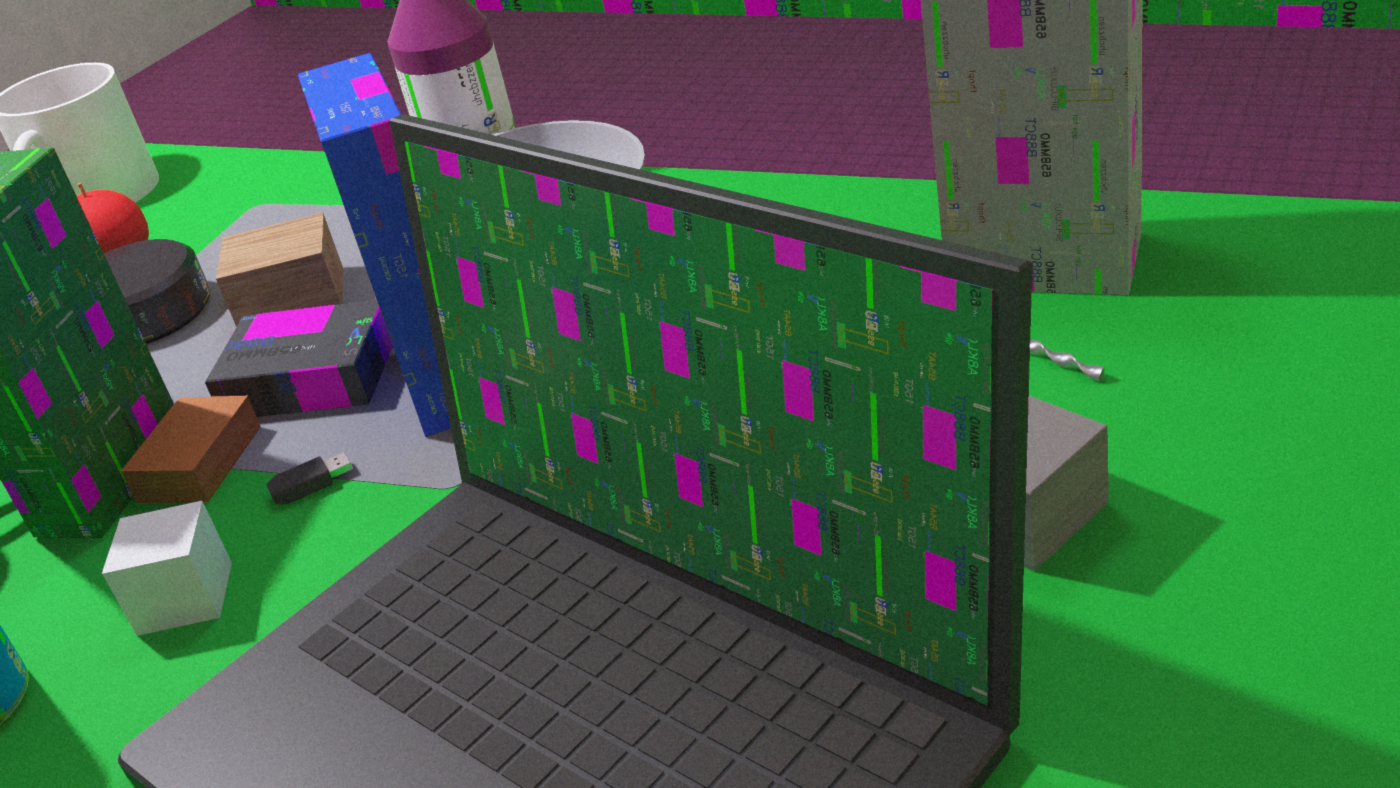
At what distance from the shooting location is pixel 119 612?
2.290 ft

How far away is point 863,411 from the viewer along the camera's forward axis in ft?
1.673

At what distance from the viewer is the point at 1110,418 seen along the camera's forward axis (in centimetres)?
68.9

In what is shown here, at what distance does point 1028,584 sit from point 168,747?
1.198 ft

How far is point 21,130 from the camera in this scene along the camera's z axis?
1.046 meters

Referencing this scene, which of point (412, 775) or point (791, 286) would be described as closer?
point (791, 286)

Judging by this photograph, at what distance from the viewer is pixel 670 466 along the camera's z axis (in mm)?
598

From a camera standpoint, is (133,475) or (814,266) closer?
(814,266)

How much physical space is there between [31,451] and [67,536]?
57 mm

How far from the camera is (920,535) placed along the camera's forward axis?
1.698ft

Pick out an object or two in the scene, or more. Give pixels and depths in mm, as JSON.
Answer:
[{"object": "laptop", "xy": [665, 508], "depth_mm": 613}, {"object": "block", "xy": [280, 268], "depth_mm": 883}]

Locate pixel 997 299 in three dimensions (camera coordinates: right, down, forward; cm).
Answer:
(9.3, -2.9, 45.1)

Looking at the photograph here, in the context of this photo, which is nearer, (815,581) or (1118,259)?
(815,581)

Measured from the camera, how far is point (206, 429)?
77.7cm

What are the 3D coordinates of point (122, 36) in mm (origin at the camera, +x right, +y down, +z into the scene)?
(-1518, -940, 3802)

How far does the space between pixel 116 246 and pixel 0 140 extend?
115.12 inches

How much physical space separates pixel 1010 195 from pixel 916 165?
6.417 feet

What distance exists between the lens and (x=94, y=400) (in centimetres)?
74.6
